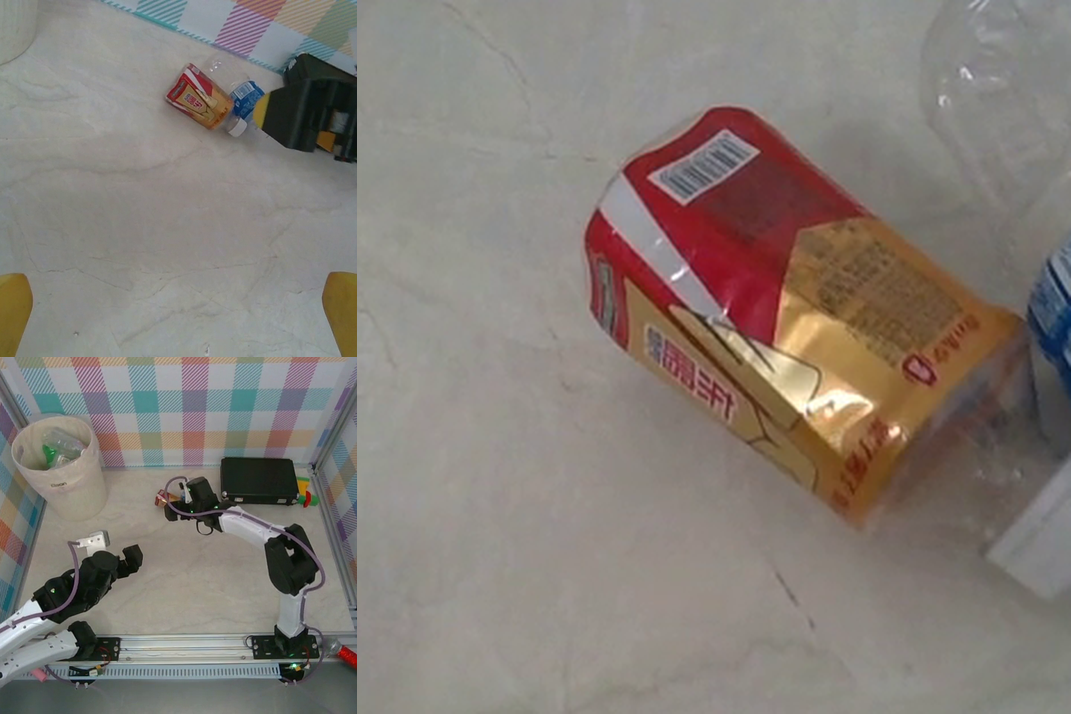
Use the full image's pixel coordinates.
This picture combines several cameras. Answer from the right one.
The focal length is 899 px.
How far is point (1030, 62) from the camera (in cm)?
19.7
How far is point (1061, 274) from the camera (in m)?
0.184
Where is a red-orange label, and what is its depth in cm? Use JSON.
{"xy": [807, 340], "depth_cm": 18.6}
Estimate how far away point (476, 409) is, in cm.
27.4
